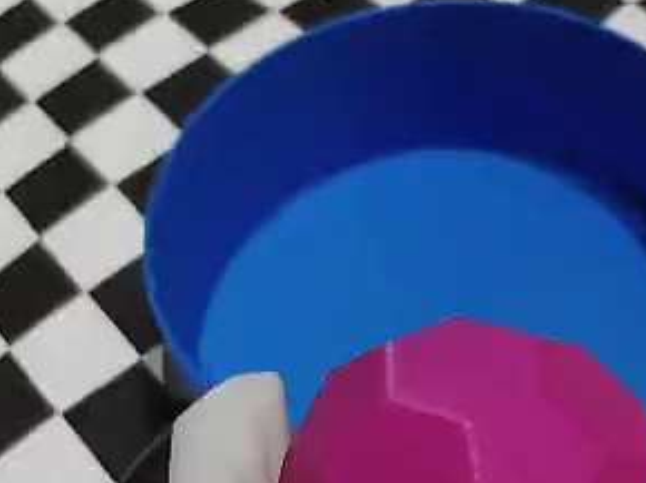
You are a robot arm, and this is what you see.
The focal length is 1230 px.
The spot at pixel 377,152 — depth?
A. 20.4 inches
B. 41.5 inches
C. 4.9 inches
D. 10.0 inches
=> D.
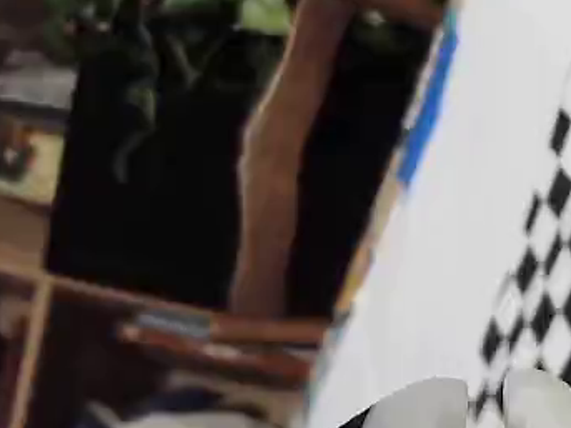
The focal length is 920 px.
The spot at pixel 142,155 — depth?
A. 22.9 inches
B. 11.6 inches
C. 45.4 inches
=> C.
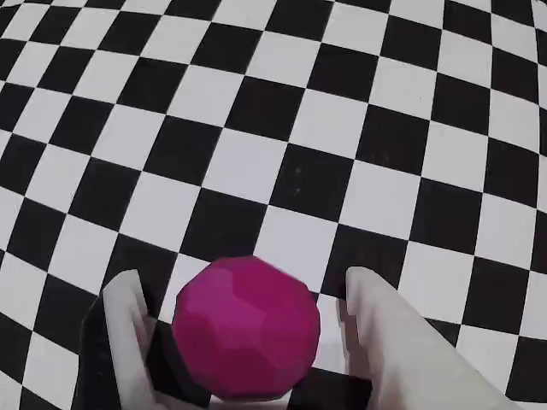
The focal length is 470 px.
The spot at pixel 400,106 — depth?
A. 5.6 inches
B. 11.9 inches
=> A.
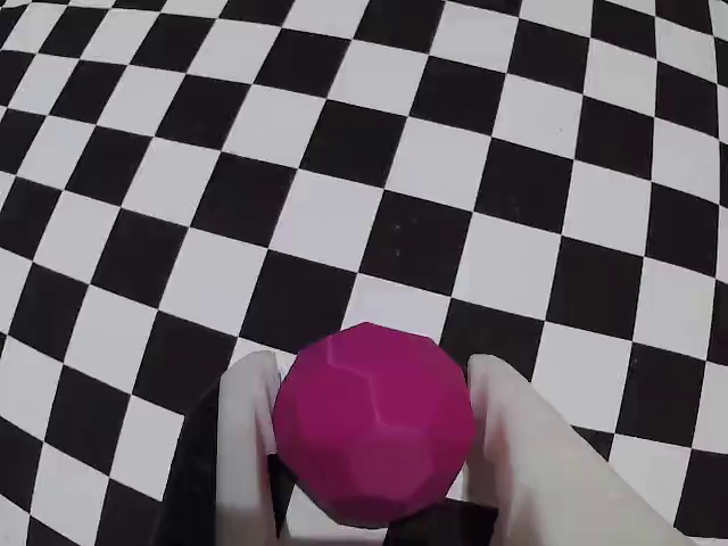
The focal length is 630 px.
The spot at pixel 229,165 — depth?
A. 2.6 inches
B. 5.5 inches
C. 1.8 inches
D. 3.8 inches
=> B.
